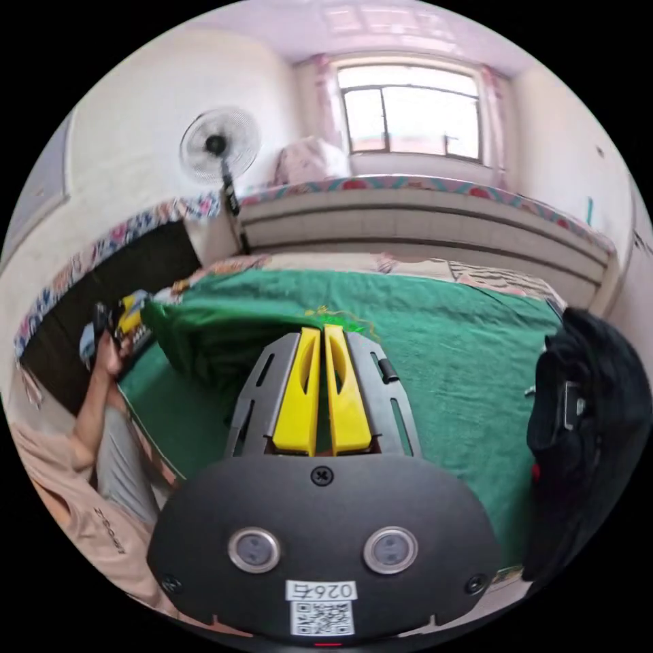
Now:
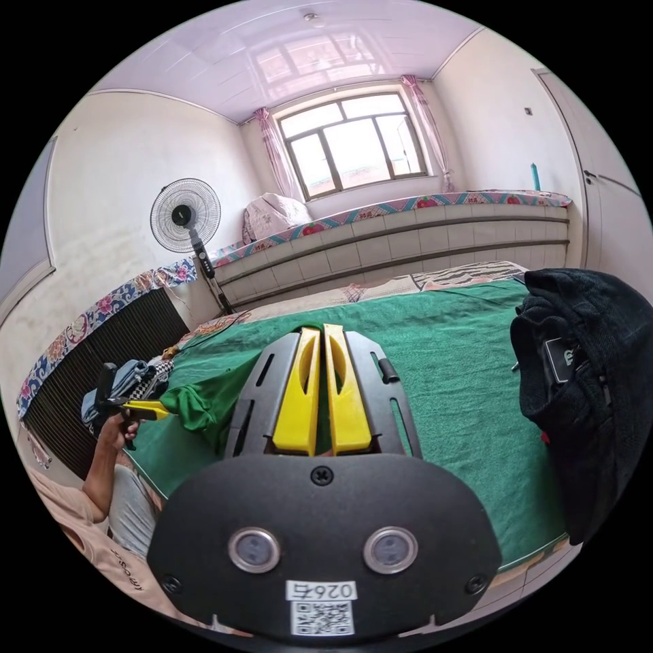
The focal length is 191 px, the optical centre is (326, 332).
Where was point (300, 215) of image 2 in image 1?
[340, 167]
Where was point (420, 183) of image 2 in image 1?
[472, 170]
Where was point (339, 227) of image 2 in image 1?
[383, 190]
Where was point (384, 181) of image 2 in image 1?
[436, 155]
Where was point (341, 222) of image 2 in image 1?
[387, 185]
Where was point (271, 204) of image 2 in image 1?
[311, 149]
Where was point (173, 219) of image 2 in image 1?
[206, 147]
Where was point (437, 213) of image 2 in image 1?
[488, 206]
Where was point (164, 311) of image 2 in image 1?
[180, 242]
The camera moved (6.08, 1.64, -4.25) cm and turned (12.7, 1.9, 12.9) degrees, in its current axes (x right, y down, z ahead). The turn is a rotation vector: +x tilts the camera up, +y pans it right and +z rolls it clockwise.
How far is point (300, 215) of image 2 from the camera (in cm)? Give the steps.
In image 1: (340, 167)
Lens distortion: too large to triangulate
Depth ≈ 315.0 cm
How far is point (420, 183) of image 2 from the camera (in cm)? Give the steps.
In image 1: (472, 170)
Lens distortion: too large to triangulate
Depth ≈ 292.5 cm
